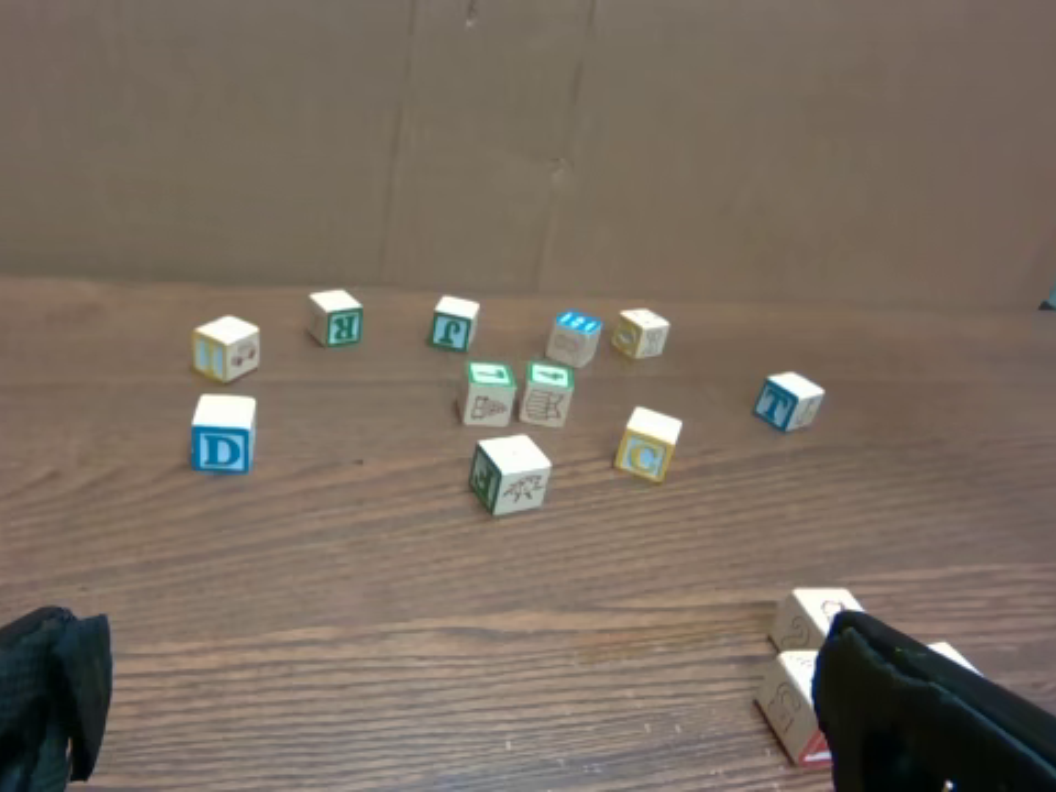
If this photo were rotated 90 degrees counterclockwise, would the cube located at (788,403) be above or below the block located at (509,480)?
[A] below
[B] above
[B] above

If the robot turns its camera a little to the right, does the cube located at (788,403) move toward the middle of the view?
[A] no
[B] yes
[B] yes

